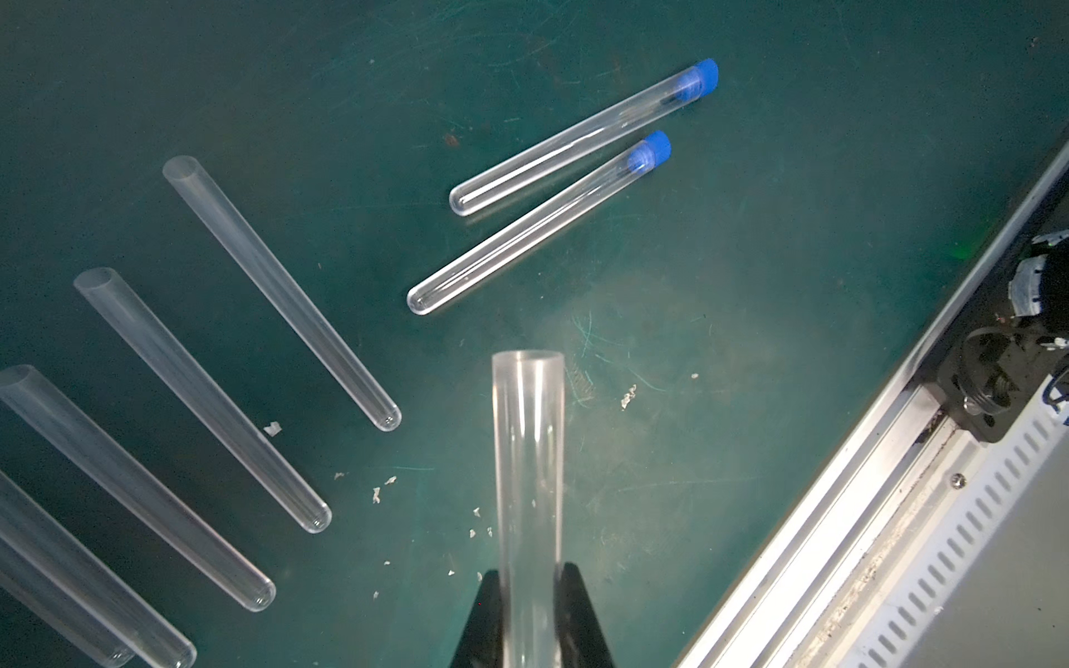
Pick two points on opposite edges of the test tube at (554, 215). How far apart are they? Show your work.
Real span ≈ 16.6 cm
Edge pixels: (409, 308), (669, 142)
Apparent span = √((669 - 409)² + (308 - 142)²) = 308 px
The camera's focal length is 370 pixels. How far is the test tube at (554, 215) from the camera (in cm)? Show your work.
Distance = focal length · real span / apparent span = 370 · 16.6 / 308 = 19.9 cm
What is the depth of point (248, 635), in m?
0.19
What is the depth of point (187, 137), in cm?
17.7
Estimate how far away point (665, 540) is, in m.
0.22
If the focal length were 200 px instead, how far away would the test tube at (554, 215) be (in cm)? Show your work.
Distance = focal length · real span / apparent span = 200 · 16.6 / 308 = 10.8 cm
